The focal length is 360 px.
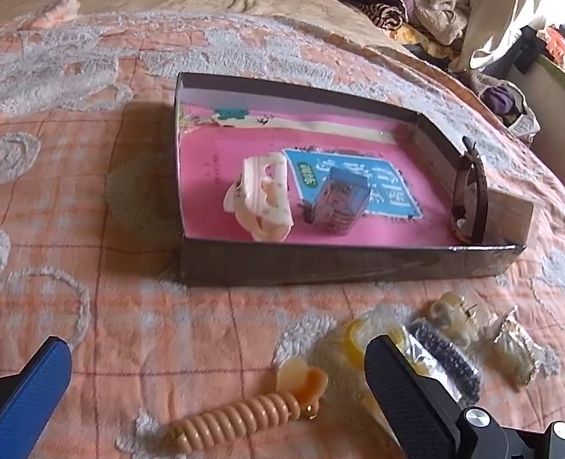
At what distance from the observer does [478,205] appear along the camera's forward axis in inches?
11.48

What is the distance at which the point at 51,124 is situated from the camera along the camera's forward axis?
0.27 meters

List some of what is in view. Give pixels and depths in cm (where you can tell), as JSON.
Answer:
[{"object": "small blue printed box", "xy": [336, 208], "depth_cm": 25.3}, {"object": "brown leather watch strap", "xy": [470, 197], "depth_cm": 31.5}, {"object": "peach spiral hair tie", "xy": [246, 413]}]

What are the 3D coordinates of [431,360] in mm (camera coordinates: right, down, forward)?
(92, 76, 193)

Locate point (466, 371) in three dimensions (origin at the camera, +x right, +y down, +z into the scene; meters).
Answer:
(0.120, 0.086, 0.193)

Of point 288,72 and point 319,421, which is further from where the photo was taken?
point 288,72

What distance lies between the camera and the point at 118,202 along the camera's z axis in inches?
9.12

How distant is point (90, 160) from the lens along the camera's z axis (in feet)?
0.84

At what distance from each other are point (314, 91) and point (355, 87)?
19.0cm

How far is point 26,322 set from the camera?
15.2cm

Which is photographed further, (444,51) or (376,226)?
(444,51)

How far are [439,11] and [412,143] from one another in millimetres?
1520

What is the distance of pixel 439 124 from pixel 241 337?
0.49 metres

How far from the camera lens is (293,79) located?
0.48 m

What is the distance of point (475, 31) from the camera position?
1422 mm

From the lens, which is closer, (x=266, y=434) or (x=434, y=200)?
(x=266, y=434)

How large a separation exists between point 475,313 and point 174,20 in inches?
27.25

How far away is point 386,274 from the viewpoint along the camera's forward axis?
24.1cm
